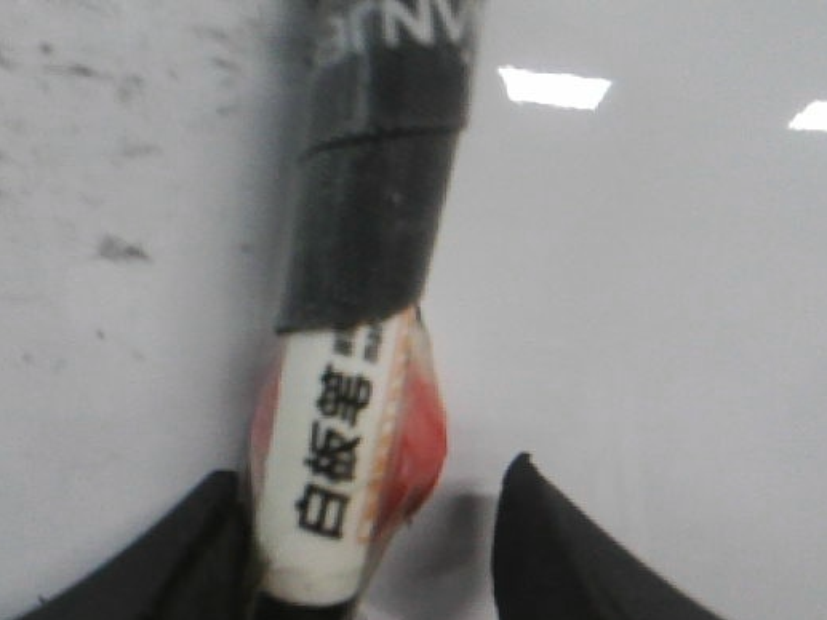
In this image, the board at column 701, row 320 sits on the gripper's right.
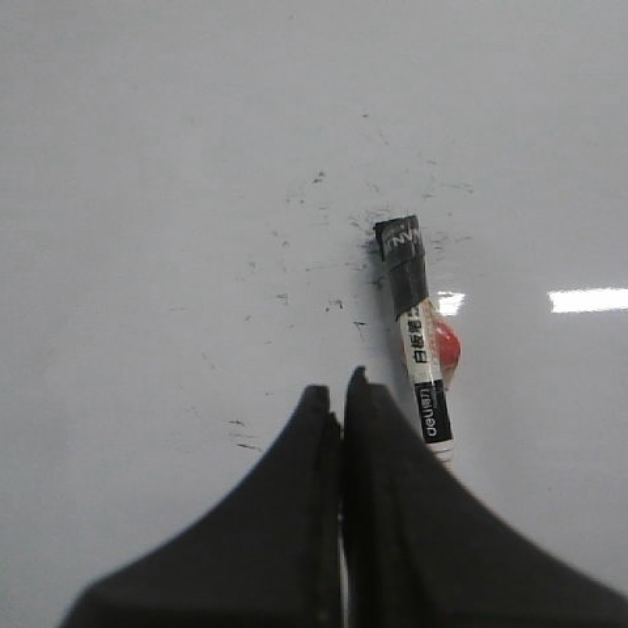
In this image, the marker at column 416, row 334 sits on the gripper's right.
